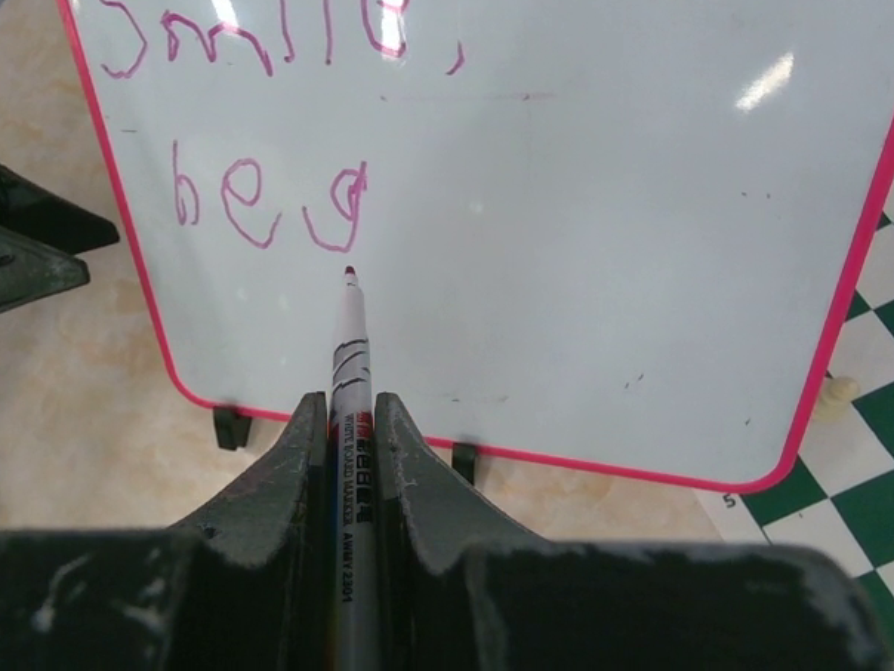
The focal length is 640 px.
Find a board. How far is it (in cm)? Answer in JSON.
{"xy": [885, 499], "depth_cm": 31.9}
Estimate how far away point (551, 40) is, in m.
0.243
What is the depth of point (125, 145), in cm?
32.8
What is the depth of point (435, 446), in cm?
37.0
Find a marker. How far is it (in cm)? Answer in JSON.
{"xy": [350, 375], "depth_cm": 14.5}
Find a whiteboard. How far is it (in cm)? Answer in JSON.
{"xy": [572, 141], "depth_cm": 26.1}
